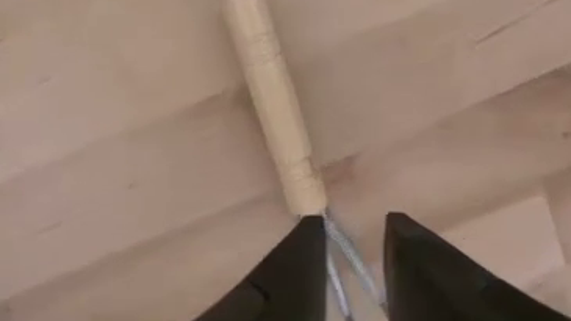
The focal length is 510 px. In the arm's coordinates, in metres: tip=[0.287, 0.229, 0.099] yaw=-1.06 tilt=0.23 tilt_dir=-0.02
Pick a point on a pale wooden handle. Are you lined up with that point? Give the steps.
Pale wooden handle: pixel (266, 69)
Where the gripper would land: (307, 156)
Offset right in the picture: about -0.016 m
Offset up in the picture: about 0.034 m
Picture right, in the arm's axes = (cos(yaw), sin(yaw)) = (cos(-1.06), sin(-1.06)) = (0.489, -0.872)
Picture up, in the arm's axes = (-sin(yaw), cos(yaw)) = (0.872, 0.489)
Move = offset right * picture right + offset up * picture up = -0.016 * (0.489, -0.872) + 0.034 * (0.872, 0.489) = (0.022, 0.031) m
New position = tip + move = (0.287, 0.229) + (0.022, 0.031) = (0.309, 0.260) m
Distance to move = sqrt(0.022^2 + 0.031^2) = 0.038 m
Lined up (within 0.02 m)? 0.038 >= 0.02, so no
